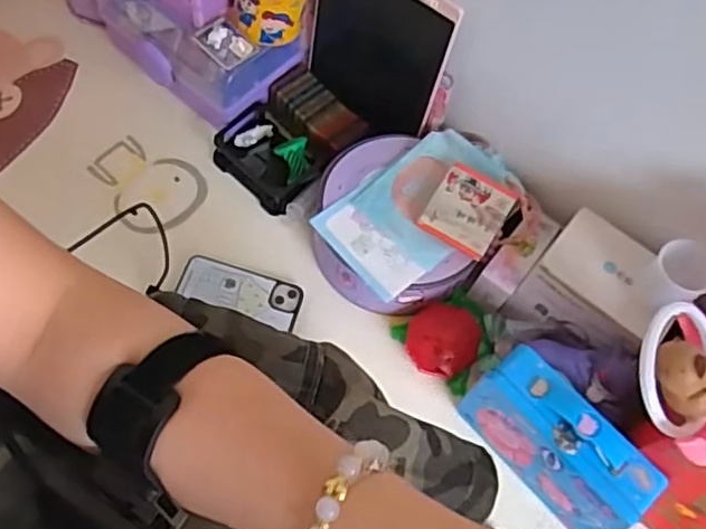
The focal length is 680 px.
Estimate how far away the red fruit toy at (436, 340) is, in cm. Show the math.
Edge pixels: (421, 307), (475, 380)
Real size ≈ 10.7 cm
Size in the image = √((475 − 421)² + (380 − 307)²) = 91 px
Depth = focal length × real size ÷ size in the image = 680 × 10.7 ÷ 91 = 80.0 cm
